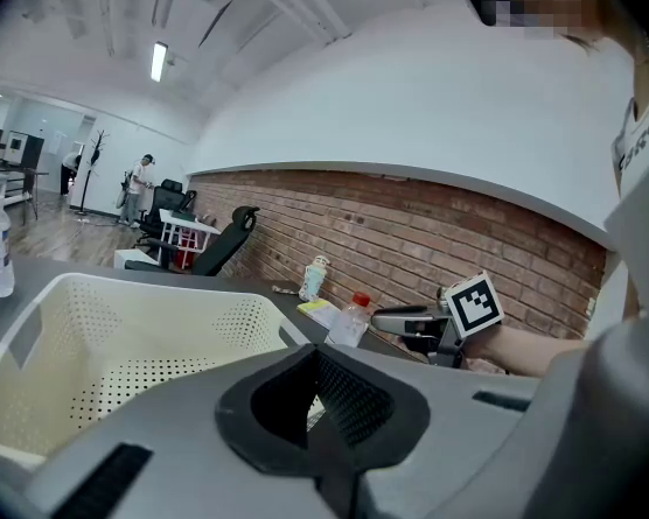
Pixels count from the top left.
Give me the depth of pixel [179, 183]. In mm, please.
Close to 2226 millimetres.
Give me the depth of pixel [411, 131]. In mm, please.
Close to 596 millimetres.
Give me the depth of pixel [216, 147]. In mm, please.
Close to 1998 millimetres.
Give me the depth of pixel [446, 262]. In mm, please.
Close to 614 millimetres.
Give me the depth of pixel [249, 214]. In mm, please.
Close to 1061 millimetres.
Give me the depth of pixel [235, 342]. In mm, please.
Close to 324 millimetres.
